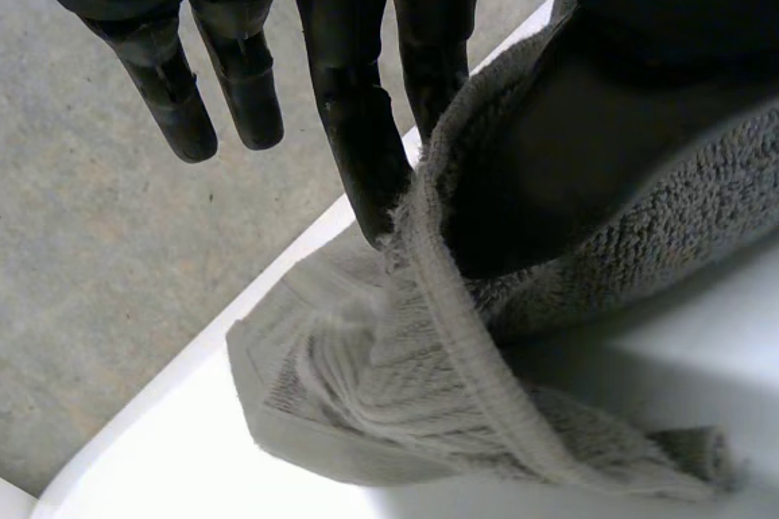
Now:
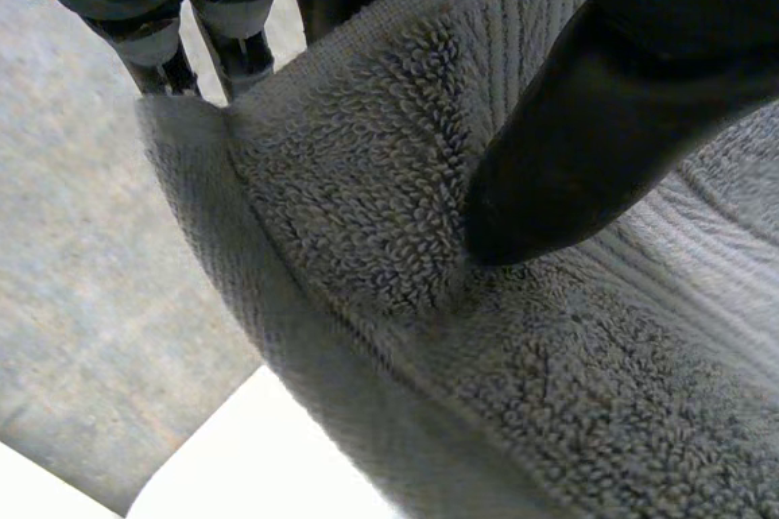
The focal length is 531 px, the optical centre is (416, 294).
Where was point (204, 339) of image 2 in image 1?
[119, 328]
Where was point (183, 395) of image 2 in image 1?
[100, 383]
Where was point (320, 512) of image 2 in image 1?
[168, 482]
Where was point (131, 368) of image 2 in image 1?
[46, 357]
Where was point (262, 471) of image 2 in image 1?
[142, 449]
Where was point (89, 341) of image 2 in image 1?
[3, 332]
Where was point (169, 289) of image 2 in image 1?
[82, 281]
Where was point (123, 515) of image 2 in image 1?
[37, 497]
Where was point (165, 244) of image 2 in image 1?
[77, 239]
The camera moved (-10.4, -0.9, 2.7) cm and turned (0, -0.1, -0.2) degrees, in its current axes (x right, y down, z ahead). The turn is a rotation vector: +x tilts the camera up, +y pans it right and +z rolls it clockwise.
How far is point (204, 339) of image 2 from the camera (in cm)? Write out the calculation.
Same point in image 1: (119, 328)
Lens distortion: small
Without the rotation = (119, 328) rotated by (0, 0.1, 0.2) degrees = (120, 327)
Disparity in x = 120 - 204 = -84 px
Pixels from centre = 120 - 416 = -296 px
Depth = (focal length * move right - pixels from centre * move ahead) / disparity = (531 * (-10.4) - (-296) * 2.7) / (-84) = (-5522.4 - (-799.2)) / (-84) = -4723.2 / (-84) = 56.2 cm
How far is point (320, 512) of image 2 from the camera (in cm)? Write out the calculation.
Same point in image 1: (168, 482)
Lens distortion: small
Without the rotation = (168, 482) rotated by (0, 0.1, 0.2) degrees = (168, 481)
Disparity in x = 168 - 320 = -152 px
Pixels from centre = 168 - 416 = -248 px
Depth = (focal length * move right - pixels from centre * move ahead) / disparity = (531 * (-10.4) - (-248) * 2.7) / (-152) = (-5522.4 - (-669.6)) / (-152) = -4852.8 / (-152) = 31.9 cm
